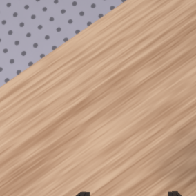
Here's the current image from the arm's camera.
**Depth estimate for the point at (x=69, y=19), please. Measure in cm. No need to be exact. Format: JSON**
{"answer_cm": 110}

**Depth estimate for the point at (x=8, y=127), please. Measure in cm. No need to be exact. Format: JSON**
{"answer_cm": 25}

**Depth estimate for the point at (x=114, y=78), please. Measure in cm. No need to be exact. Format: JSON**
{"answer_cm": 23}

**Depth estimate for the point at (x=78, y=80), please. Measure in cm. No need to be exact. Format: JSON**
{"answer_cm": 24}

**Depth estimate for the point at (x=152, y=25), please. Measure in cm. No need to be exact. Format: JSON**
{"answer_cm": 24}

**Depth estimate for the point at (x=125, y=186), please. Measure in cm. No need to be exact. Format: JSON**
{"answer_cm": 21}

